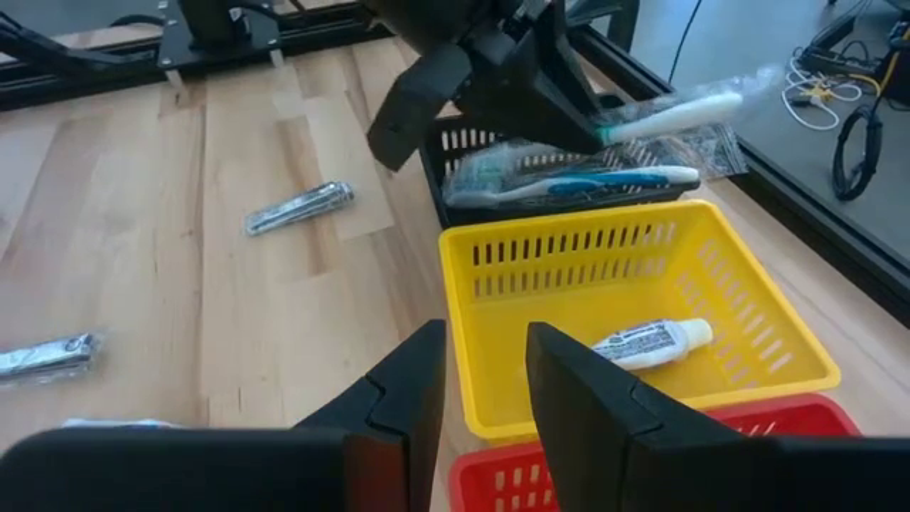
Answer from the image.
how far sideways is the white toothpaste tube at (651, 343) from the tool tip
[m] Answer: 0.090 right
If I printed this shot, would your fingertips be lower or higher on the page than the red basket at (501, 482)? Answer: higher
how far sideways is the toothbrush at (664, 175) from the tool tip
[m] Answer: 0.113 right
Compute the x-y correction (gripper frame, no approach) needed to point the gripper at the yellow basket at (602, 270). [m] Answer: 0.079 right, 0.048 down
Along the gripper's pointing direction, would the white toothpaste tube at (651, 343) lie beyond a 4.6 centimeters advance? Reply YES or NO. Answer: YES
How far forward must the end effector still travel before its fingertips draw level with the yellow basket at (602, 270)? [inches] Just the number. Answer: 6.3
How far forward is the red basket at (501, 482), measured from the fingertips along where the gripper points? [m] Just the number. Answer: 0.041
